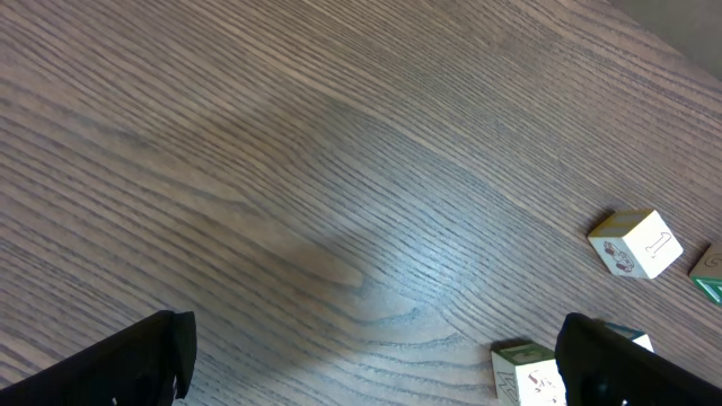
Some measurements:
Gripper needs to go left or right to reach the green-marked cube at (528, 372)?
Right.
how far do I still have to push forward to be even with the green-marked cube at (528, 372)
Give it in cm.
~6.6 centimetres.
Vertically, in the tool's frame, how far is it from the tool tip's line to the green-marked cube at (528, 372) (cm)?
Down: 9.7 centimetres.
